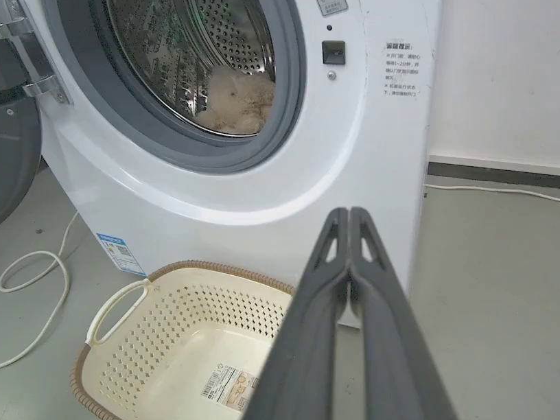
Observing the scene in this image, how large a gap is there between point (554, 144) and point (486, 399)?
61.1 cm

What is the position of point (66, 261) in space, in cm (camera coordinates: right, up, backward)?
(-51.8, -12.7, -92.7)

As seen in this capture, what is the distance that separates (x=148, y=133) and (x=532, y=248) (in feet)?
2.573

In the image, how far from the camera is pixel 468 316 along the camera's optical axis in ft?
1.928

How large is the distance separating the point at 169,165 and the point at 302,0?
0.318 meters

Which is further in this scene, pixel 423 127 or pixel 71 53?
pixel 71 53

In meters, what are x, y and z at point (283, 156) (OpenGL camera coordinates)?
(0.006, 0.071, -0.447)

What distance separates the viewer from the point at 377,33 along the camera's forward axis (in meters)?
0.298

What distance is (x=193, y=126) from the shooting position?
0.605 meters

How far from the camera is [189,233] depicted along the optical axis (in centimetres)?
60.3

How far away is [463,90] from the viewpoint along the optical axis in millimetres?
746

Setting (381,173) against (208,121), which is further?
(208,121)

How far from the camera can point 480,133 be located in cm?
78.2

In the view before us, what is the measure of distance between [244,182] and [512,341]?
0.538m

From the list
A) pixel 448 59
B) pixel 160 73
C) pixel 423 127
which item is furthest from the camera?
pixel 448 59

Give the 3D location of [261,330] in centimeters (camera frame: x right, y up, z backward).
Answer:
(-3.3, -22.0, -62.6)

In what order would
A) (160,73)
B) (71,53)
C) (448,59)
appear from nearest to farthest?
1. (71,53)
2. (160,73)
3. (448,59)

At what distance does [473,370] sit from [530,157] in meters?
0.555

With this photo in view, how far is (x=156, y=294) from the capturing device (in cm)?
61.0

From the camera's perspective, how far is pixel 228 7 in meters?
0.748

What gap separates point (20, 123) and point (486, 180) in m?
0.959

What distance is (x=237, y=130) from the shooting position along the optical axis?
646mm

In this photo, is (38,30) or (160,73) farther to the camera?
(160,73)
